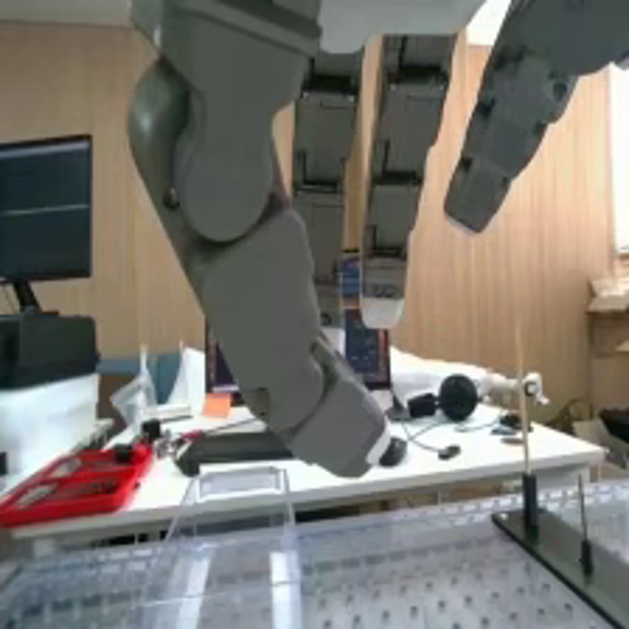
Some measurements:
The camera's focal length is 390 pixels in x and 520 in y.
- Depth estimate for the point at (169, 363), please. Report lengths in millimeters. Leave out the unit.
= 2440
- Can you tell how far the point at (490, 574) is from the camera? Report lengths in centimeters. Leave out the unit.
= 35.9
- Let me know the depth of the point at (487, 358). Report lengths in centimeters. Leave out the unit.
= 288.0
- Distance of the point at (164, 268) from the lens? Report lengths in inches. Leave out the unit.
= 104.7
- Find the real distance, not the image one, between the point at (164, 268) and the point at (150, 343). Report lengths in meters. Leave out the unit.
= 0.404
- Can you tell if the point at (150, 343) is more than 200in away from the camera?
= no
